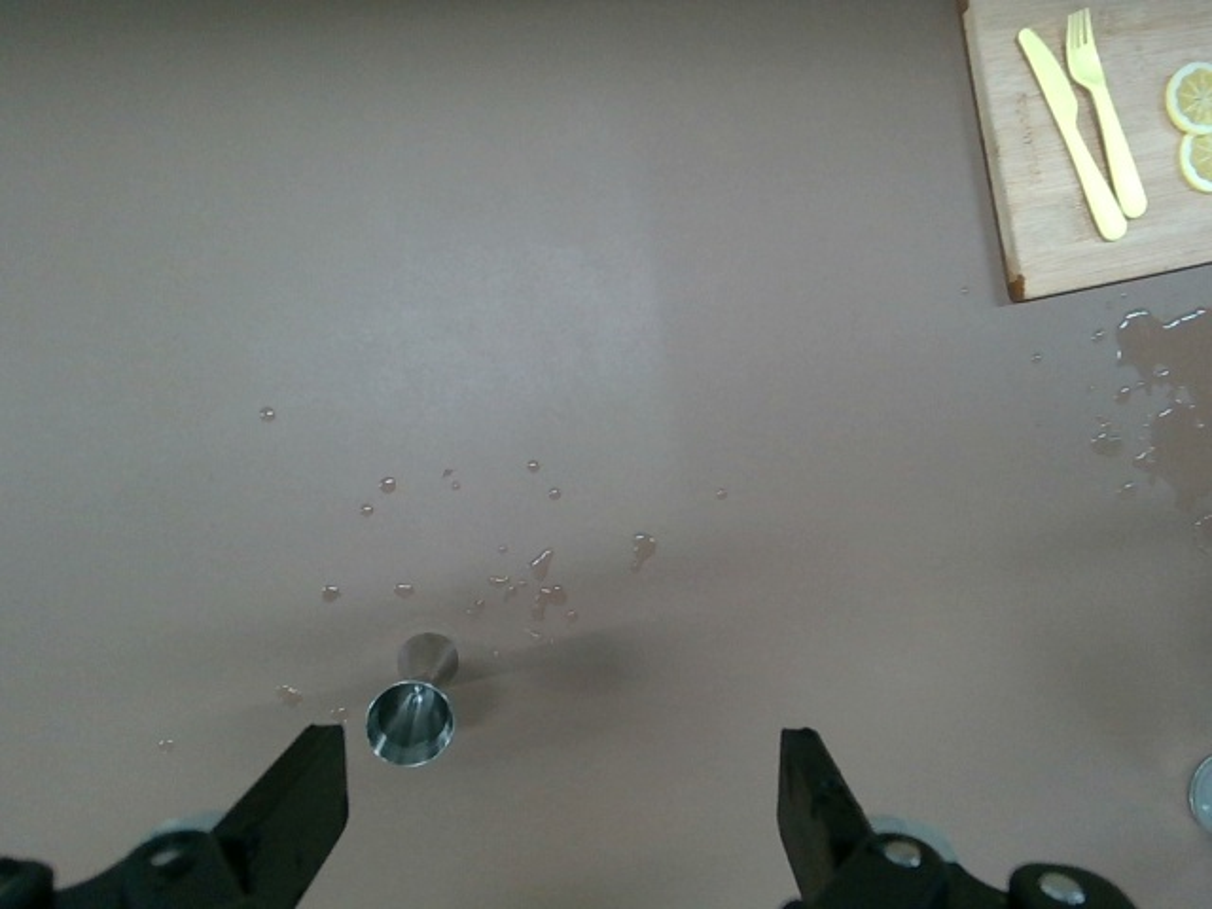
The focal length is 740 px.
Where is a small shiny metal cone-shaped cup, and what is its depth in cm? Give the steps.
Location: (409, 718)
Edge pixels: (375, 697), (447, 701)
Apparent size = sqrt((447 - 375)**2 + (701 - 697)**2) = 72 px
True size ~ 4.1 cm
Depth = focal length * true size / apparent size = 740 * 4.1 / 72 = 42.1 cm
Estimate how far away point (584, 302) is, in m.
0.521
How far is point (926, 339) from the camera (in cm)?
56.3
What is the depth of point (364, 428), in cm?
50.0
